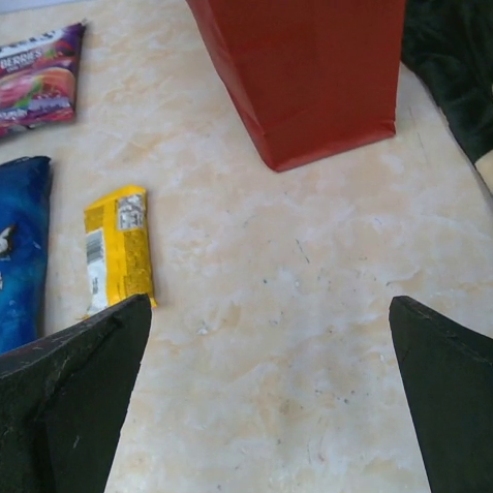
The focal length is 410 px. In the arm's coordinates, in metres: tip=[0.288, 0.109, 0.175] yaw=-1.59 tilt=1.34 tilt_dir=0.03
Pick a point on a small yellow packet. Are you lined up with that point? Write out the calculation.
Small yellow packet: at (116, 219)
Where the gripper would land if it went straight down: (318, 378)
Offset right in the picture ≈ -0.170 m
Offset up in the picture ≈ 0.135 m
Picture right, in the arm's axes = (cos(yaw), sin(yaw)) = (cos(-1.59), sin(-1.59)) = (-0.019, -1.000)
Picture up, in the arm's axes = (-sin(yaw), cos(yaw)) = (1.000, -0.019)
Move = offset right × picture right + offset up × picture up = -0.170 × (-0.019, -1.000) + 0.135 × (1.000, -0.019) = (0.138, 0.167) m
New position = tip + move = (0.288, 0.109) + (0.138, 0.167) = (0.426, 0.276) m
Distance to move = √(0.138² + 0.167²) = 0.217 m
Lined up (within 0.02 m)? 0.217 ≥ 0.02, so no
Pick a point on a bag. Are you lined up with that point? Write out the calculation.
Bag: at (308, 67)
Where the gripper would land if it went straight down: (318, 378)
Offset right in the picture ≈ 0.012 m (as if seen from straight overhead; perspective puts the point's pixel left of the landing spot)
Offset up in the picture ≈ 0.185 m
Picture right, in the arm's axes = (cos(yaw), sin(yaw)) = (cos(-1.59), sin(-1.59)) = (-0.019, -1.000)
Picture up, in the arm's axes = (-sin(yaw), cos(yaw)) = (1.000, -0.019)
Move = offset right × picture right + offset up × picture up = 0.012 × (-0.019, -1.000) + 0.185 × (1.000, -0.019) = (0.185, -0.016) m
New position = tip + move = (0.288, 0.109) + (0.185, -0.016) = (0.473, 0.093) m
Distance to move = √(0.185² + (-0.016)²) = 0.186 m
Lined up (within 0.02 m)? 0.186 ≥ 0.02, so no
